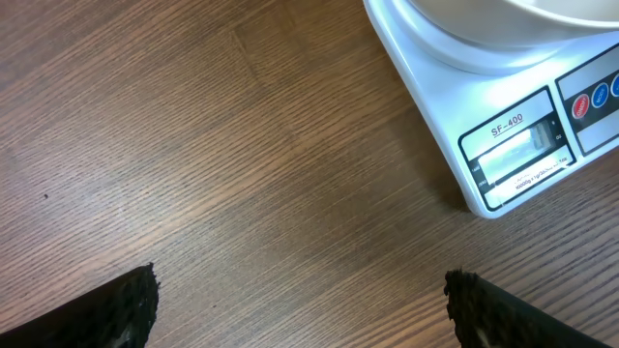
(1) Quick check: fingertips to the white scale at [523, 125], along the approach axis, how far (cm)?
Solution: 11.9 cm.
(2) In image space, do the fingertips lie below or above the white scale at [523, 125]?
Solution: Below.
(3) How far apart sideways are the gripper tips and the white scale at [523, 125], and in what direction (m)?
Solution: 0.134 m right.
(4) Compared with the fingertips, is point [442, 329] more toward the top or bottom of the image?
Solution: Bottom.
